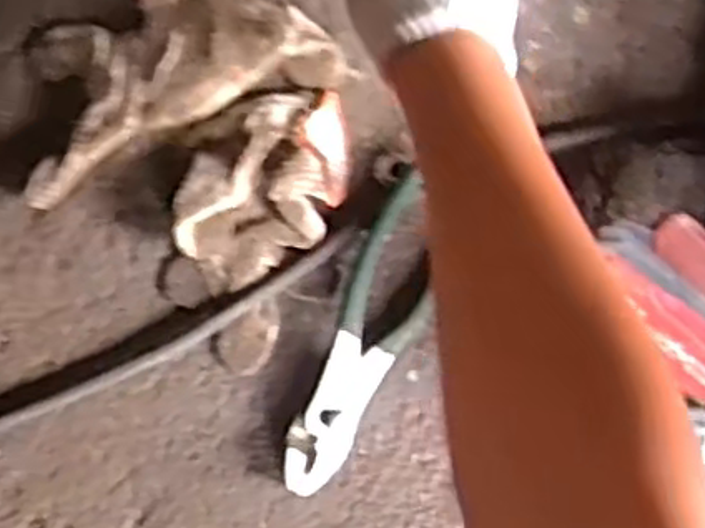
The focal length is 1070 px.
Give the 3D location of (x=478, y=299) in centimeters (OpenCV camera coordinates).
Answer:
(4.9, 1.4, 42.3)

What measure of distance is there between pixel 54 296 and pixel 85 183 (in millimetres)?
63

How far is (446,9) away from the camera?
49.1cm

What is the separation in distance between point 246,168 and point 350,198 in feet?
0.204

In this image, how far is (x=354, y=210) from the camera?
23.71 inches

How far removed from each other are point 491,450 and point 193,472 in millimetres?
238

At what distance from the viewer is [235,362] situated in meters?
0.589

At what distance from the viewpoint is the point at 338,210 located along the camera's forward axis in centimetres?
60.4

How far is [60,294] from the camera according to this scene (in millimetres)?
577

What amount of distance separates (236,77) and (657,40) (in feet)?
0.833

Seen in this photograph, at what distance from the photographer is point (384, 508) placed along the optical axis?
1.979 ft

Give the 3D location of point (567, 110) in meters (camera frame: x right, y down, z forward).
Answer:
(0.127, -0.090, 0.636)

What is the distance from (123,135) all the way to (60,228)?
60mm

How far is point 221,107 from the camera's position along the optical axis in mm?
589

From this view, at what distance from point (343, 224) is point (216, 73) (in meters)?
0.107

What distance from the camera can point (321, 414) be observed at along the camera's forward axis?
23.04 inches

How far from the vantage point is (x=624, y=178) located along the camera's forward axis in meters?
0.643

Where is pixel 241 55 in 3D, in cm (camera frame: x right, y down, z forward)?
(-6.0, -11.3, 58.4)
